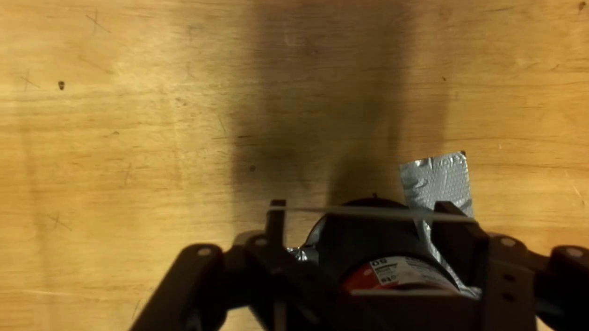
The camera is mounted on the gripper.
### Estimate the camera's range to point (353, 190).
About 251 millimetres

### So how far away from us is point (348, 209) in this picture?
About 247 millimetres

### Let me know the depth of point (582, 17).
About 222 millimetres

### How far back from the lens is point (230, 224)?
About 258 millimetres

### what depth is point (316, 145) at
About 244 millimetres

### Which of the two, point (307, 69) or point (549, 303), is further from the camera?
Point (307, 69)

